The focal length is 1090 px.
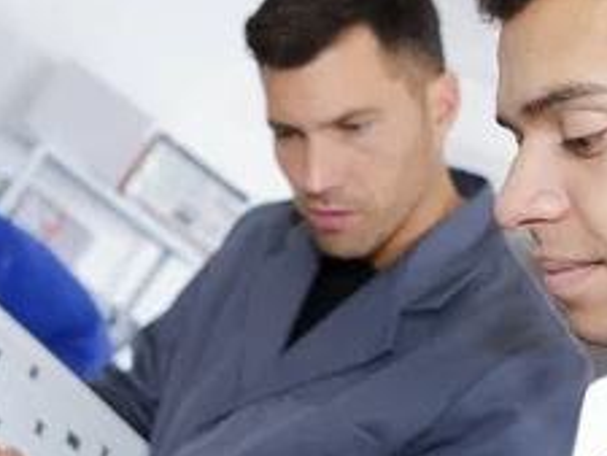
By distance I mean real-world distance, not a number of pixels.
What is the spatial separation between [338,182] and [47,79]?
2384mm

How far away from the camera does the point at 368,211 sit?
1295 millimetres

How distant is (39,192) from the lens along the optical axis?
337 centimetres

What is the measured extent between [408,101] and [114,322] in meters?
2.48

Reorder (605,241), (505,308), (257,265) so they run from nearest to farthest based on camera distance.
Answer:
(605,241) < (505,308) < (257,265)

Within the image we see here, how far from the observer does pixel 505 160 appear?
5.05 m

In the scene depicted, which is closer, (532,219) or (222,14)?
(532,219)

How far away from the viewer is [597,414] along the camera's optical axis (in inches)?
121

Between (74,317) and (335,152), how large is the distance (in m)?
1.36

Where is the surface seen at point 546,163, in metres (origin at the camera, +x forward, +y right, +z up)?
(0.72, 0.16, 0.04)

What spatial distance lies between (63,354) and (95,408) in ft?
4.23

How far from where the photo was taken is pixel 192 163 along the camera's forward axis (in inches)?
154

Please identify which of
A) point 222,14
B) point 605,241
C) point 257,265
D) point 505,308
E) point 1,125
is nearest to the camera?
point 605,241

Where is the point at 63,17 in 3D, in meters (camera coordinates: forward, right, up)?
(3.56, -0.79, 0.69)

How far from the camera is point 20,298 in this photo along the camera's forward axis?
8.05 feet

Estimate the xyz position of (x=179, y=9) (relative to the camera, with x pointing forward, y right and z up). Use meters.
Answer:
(4.02, -0.46, 0.80)

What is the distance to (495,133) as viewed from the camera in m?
4.82

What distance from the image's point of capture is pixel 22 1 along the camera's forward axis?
3.39m

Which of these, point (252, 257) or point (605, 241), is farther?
point (252, 257)

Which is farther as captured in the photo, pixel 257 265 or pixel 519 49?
pixel 257 265

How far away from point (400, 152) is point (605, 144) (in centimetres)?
65

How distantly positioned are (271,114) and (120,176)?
7.54ft

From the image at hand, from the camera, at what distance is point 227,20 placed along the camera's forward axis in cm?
425
